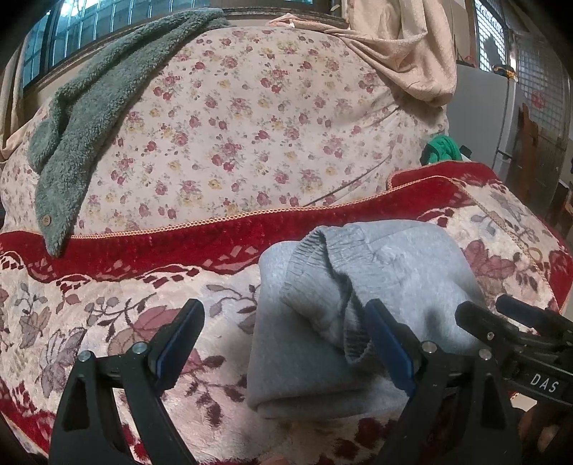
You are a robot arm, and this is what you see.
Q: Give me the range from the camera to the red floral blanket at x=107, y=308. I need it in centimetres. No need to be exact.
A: Around 26 centimetres.
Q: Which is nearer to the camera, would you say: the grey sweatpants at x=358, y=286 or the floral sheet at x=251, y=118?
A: The grey sweatpants.
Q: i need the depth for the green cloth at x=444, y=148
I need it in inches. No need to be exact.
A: Around 20 inches.
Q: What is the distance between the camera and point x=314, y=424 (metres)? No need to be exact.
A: Around 0.15 metres.
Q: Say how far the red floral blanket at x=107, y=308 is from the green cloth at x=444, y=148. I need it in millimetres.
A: Around 907 millimetres.
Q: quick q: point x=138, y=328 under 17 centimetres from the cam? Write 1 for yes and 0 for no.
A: 0
